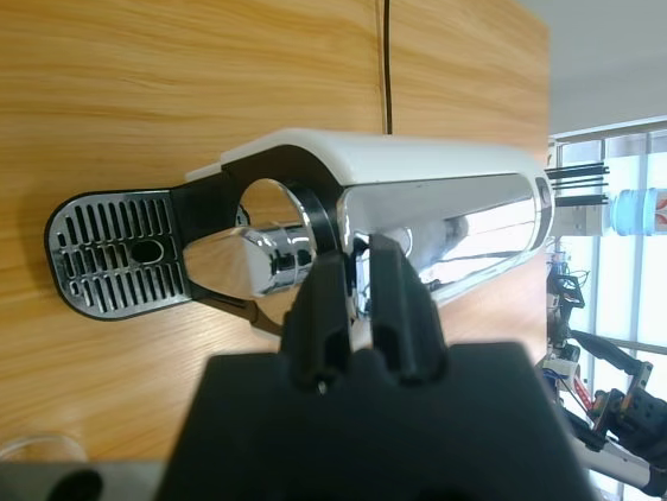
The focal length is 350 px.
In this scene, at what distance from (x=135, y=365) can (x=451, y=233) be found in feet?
0.83

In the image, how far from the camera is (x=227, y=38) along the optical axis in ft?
1.02

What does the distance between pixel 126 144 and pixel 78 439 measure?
21.4 centimetres

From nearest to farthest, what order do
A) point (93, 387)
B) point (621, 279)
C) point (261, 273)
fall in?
point (261, 273), point (93, 387), point (621, 279)

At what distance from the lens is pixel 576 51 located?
1.70 m

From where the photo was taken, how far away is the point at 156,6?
27.5 centimetres

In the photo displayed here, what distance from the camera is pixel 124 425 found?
26.9cm

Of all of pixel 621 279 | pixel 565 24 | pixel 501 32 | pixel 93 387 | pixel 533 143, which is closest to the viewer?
pixel 93 387

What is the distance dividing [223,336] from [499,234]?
0.24 m

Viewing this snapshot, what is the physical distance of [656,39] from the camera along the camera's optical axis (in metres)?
1.48

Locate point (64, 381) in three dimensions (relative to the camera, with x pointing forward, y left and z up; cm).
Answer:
(24.4, 18.4, -9.0)

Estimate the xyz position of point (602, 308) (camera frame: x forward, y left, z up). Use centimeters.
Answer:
(234.9, -188.2, -40.2)

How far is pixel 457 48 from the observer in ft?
1.80

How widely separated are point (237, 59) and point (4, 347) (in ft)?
0.90

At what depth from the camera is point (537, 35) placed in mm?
748

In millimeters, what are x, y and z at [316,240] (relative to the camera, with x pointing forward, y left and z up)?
(137, 7, 4)

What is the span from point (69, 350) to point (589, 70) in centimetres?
222.4

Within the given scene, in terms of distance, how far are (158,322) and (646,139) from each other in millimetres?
2697

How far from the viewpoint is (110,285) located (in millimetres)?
239

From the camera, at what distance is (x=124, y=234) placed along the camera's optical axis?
0.24 metres

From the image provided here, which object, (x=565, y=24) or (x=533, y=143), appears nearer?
(x=533, y=143)

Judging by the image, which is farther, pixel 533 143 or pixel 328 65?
pixel 533 143

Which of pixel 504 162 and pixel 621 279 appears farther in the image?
pixel 621 279
